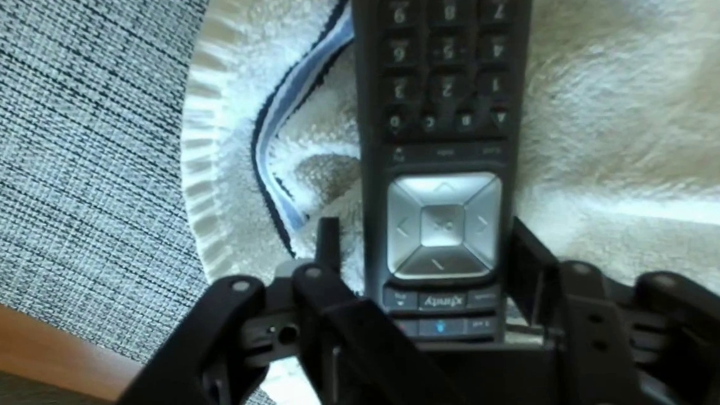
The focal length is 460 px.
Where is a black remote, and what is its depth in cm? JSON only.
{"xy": [442, 3], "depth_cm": 11.9}
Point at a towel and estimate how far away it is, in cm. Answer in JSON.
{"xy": [626, 182], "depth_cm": 14.5}
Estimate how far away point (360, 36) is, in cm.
12.4
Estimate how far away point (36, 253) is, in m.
0.18
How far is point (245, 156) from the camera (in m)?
0.16
